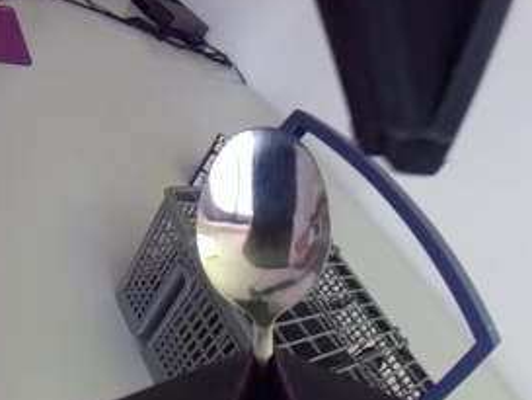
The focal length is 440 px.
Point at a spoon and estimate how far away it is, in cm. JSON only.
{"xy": [254, 272], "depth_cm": 10.7}
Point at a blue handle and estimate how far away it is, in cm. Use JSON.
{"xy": [470, 307], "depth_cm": 22.7}
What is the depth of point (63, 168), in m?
0.440
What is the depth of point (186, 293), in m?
0.294
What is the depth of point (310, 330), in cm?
28.3
